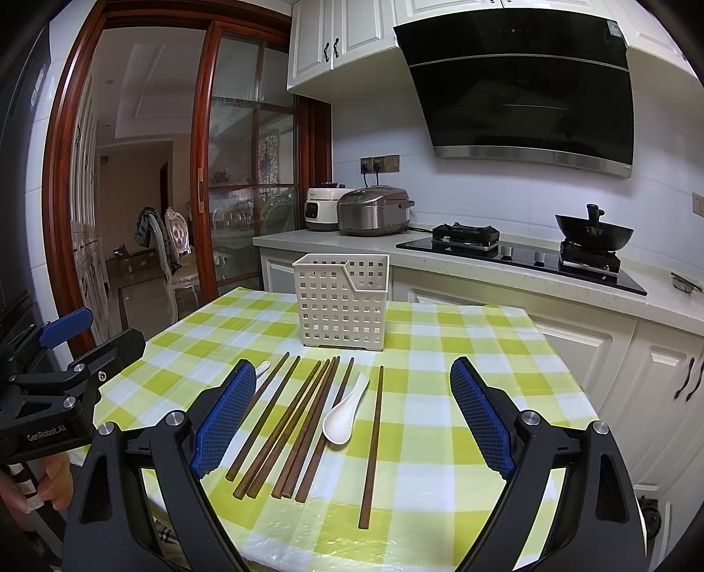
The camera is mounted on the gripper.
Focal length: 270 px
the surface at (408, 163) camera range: 1.27 m.
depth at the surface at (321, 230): 1.36 m.
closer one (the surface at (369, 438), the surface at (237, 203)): The surface at (369, 438).
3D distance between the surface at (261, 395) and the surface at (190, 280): 2.17 m.
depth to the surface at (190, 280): 2.06 m.
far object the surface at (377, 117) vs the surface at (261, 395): The surface at (377, 117).
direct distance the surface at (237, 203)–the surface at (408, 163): 0.92 m.
